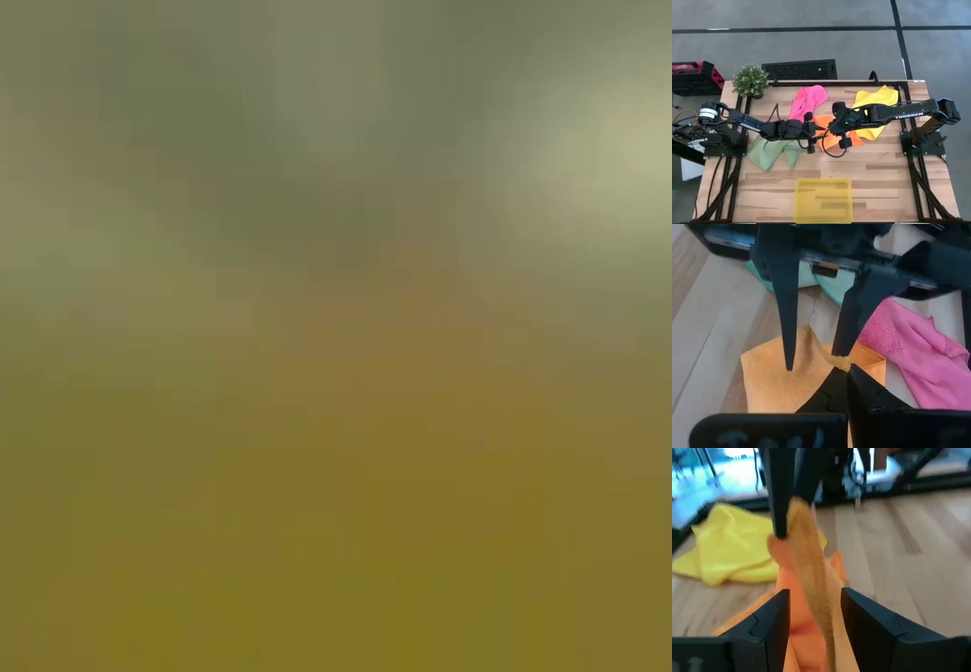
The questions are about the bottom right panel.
| the narrow ridge at (812, 573) separation from fingertips | 2.0 centimeters |
